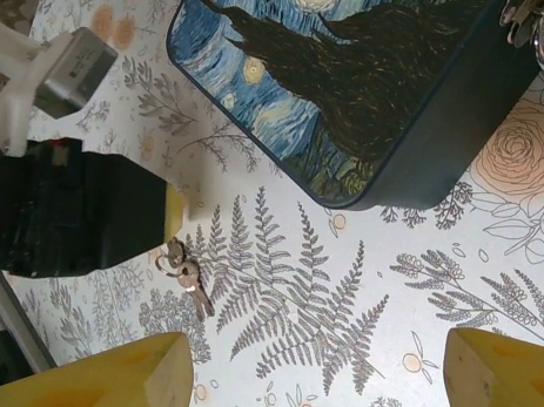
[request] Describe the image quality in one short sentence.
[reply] The photo is evenly lit but a little soft and grainy.
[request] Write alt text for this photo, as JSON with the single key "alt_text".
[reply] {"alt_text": "A robot's-eye view of a botanical-print surface with a small bunch of keys, a dark case decorated with a swirling blue painting, and a black and yellow gripper at the left."}
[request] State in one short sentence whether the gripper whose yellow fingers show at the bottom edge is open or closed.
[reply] It is open, with a wide gap between its two yellow fingers.
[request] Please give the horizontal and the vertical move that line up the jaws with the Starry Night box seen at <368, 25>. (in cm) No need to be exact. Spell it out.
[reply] two centimetres to the right and five centimetres up
